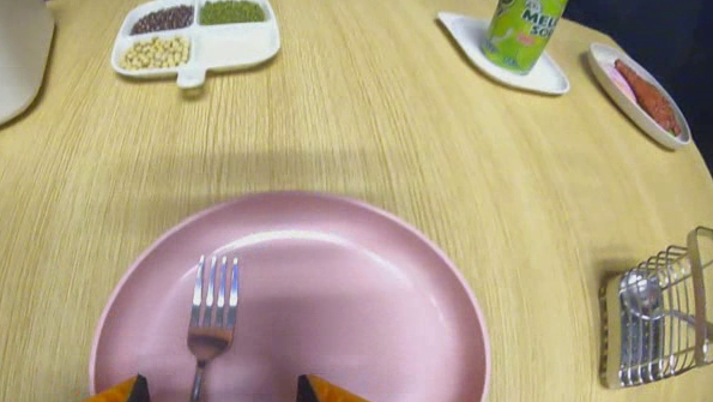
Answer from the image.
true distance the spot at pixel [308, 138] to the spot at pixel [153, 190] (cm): 11.8
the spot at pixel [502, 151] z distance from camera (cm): 31.5
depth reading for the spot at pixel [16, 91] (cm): 22.6
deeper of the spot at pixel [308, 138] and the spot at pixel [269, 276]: spot at pixel [308, 138]
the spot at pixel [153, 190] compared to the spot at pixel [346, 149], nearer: spot at pixel [153, 190]
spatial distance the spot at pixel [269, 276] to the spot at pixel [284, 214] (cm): 4.2
